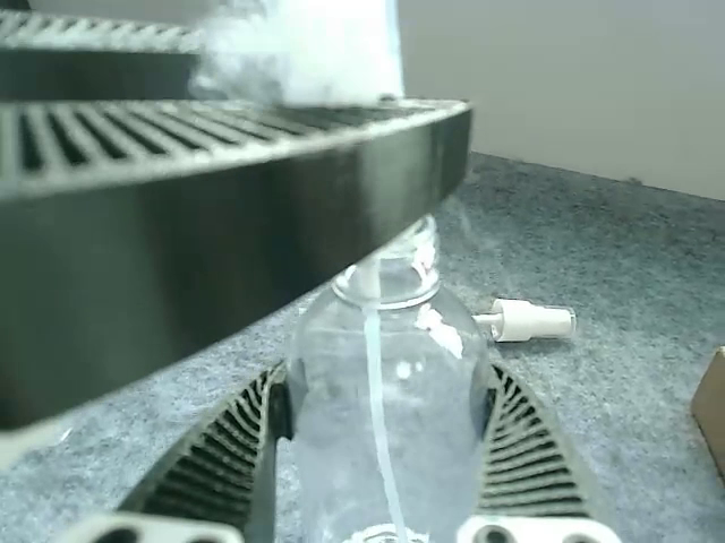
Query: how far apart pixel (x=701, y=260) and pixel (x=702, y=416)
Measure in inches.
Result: 5.6 in.
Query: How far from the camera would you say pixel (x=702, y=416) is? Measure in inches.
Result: 9.2 in.
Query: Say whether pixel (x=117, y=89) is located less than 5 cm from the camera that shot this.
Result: No.
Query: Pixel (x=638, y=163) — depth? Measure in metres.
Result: 0.411 m.
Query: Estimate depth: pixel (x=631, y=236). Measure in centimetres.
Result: 35.8 cm.
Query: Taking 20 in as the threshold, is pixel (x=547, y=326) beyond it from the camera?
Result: No.
